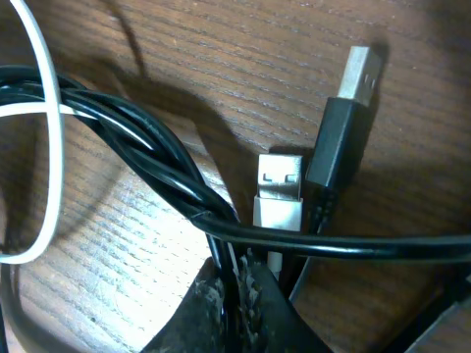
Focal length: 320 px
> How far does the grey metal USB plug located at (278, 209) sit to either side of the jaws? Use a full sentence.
Measured left/right from the fingertips, the grey metal USB plug located at (278, 209) sits 0.5in to the right.
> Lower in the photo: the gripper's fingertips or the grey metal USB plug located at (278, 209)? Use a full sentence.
In the photo, the gripper's fingertips appear lower than the grey metal USB plug located at (278, 209).
